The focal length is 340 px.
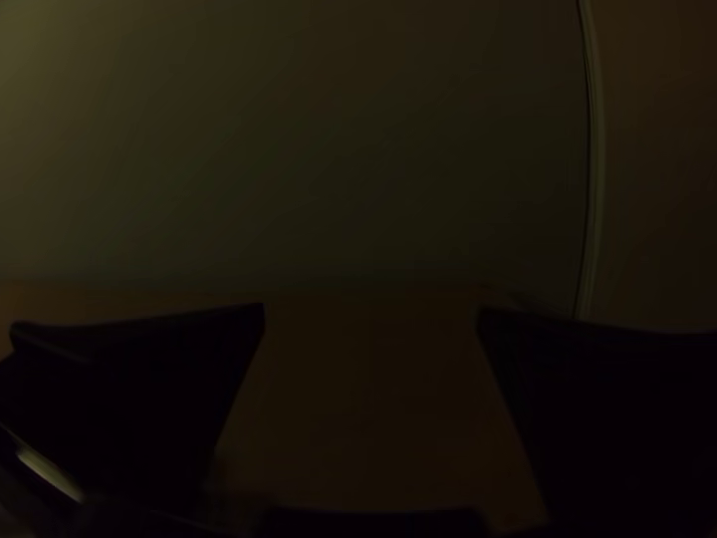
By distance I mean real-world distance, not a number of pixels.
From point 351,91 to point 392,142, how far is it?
0.374ft

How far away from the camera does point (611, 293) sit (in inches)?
24.06

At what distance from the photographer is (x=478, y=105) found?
20.62 inches

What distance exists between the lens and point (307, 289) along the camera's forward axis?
611 mm

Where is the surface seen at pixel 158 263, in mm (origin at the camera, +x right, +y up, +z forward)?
(-391, 0, 591)

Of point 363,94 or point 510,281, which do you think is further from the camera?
point 510,281

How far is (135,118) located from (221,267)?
0.342 m

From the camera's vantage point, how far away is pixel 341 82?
0.509 m

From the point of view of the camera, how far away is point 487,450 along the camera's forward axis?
0.228 m

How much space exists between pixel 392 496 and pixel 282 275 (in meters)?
0.457

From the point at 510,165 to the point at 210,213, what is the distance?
54.9 cm

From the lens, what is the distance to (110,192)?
547 mm

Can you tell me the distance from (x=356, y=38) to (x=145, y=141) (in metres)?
0.433

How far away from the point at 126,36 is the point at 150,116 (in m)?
0.207

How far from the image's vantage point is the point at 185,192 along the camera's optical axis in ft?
1.822

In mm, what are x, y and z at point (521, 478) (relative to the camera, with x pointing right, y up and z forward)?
(113, -156, 193)

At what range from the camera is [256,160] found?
543mm

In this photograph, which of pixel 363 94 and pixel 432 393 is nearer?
pixel 432 393

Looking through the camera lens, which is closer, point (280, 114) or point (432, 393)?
point (432, 393)

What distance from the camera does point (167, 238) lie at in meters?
0.578

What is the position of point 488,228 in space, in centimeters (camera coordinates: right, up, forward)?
(23.7, 7.0, 59.1)
